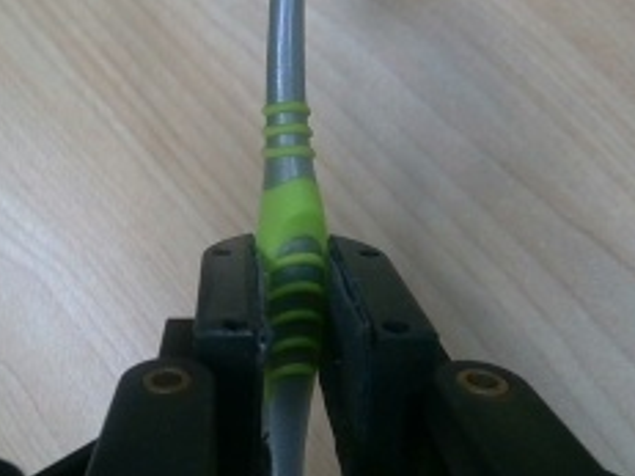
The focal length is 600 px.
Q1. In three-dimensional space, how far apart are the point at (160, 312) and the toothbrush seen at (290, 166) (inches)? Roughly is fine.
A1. Approximately 3 inches.

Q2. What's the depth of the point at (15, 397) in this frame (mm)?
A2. That's 148 millimetres.

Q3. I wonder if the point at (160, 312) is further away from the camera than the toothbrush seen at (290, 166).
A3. yes

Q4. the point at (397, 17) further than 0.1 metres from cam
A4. yes

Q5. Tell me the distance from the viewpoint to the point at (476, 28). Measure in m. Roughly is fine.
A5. Estimated at 0.17 metres.

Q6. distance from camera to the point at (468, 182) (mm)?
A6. Maybe 160 millimetres.

